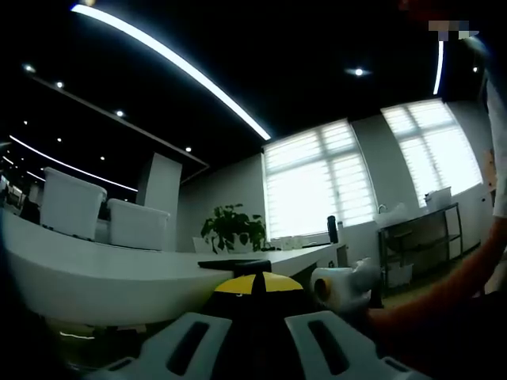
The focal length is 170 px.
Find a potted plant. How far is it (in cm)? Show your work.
Pixel: (231, 227)
Edges: (201, 229), (263, 226)
Apparent size = sqrt((263 - 201)**2 + (229 - 226)**2) = 62 px
Physical size ~ 41.6 cm
Depth = focal length * physical size / apparent size = 170 * 41.6 / 62 = 114.1 cm
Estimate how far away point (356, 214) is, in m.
2.23
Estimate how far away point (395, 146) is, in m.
2.04
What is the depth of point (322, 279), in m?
0.17
